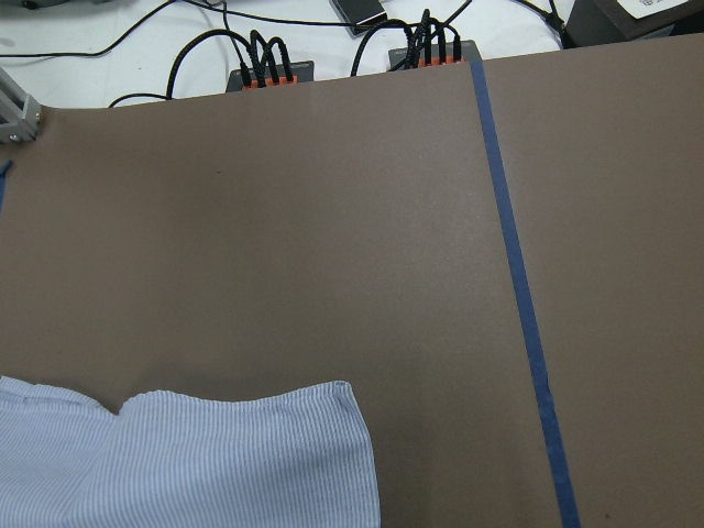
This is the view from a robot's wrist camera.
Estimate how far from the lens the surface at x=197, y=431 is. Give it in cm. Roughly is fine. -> approx. 32 centimetres
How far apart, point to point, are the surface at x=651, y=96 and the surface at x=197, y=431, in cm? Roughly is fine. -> approx. 41 centimetres
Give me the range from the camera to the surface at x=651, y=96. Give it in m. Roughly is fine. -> approx. 0.40 metres
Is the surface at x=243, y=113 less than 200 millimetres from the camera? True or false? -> false
